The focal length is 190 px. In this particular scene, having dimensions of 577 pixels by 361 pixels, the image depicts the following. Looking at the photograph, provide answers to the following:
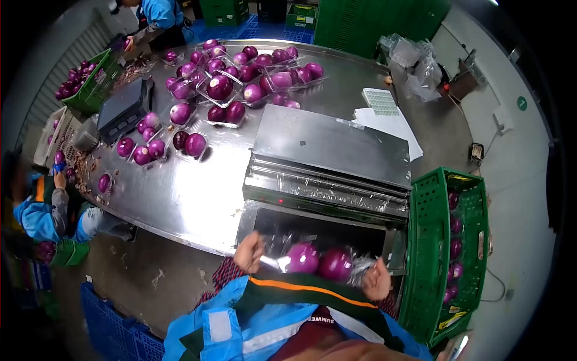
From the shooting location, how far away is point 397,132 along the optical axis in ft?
2.30

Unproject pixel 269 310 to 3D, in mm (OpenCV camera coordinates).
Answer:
(-13, 181, 225)

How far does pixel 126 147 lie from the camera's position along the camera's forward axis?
2.199ft

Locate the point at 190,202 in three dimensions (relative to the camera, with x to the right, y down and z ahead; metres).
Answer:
(-0.327, 0.060, 0.639)

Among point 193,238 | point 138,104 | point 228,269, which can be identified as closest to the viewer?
point 228,269

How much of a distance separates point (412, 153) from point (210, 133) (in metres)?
0.89

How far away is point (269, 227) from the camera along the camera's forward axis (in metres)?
0.48

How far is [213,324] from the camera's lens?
0.17 meters

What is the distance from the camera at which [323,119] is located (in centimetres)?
53.1

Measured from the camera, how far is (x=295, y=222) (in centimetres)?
49.5

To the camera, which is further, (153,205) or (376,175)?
(153,205)

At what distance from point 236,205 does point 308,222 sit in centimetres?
26.3

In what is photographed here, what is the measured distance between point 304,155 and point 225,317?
423 mm

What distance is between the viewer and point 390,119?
0.73m

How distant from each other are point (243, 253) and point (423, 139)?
0.96 meters

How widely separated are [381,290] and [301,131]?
1.557 feet

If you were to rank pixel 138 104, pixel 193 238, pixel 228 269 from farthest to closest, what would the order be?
pixel 138 104 → pixel 193 238 → pixel 228 269

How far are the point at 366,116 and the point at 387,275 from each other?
0.67m

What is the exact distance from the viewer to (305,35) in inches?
82.60

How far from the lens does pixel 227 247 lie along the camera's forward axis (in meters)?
0.59

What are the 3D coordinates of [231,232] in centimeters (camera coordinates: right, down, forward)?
(-15.6, 15.9, 60.1)

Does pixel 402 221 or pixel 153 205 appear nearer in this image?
pixel 402 221
